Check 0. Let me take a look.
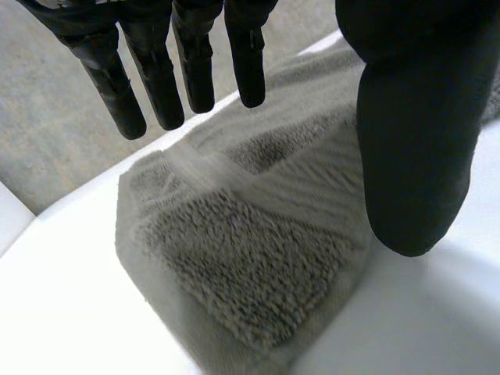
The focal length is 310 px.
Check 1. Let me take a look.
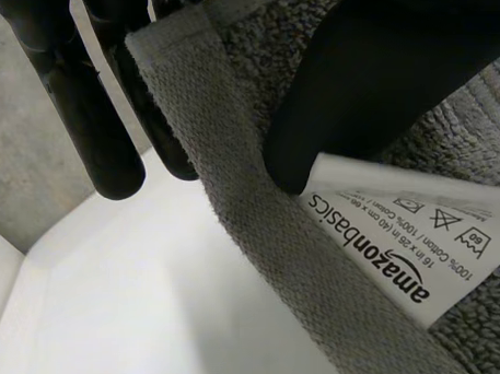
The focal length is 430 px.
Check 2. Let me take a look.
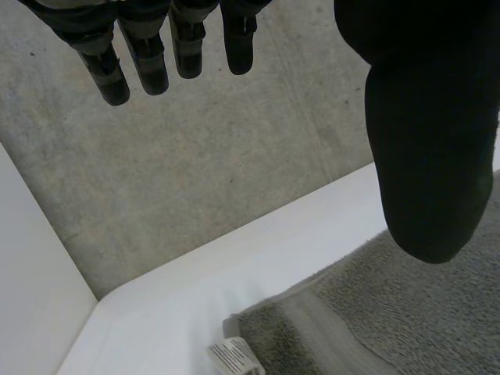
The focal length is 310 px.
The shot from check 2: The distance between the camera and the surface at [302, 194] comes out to 0.69 m.
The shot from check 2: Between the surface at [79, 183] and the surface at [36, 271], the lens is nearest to the surface at [36, 271].
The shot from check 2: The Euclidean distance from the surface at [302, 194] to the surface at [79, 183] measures 0.46 m.
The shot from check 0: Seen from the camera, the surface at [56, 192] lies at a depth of 0.61 m.
